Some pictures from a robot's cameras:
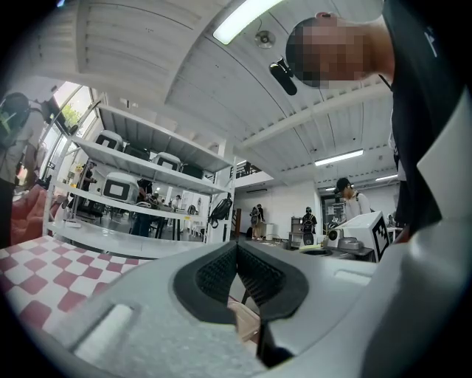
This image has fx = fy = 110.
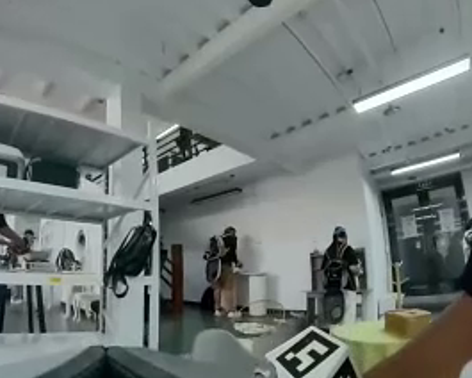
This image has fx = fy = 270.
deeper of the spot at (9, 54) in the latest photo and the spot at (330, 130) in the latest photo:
The spot at (330, 130) in the latest photo
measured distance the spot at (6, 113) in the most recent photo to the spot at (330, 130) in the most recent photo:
4.17 m
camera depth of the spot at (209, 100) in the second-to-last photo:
1.69 m
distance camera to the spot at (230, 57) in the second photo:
2.63 m
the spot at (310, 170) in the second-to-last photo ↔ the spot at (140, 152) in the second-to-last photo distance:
4.66 m
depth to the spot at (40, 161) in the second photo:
1.15 m
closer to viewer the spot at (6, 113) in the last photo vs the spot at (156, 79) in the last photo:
The spot at (6, 113) in the last photo
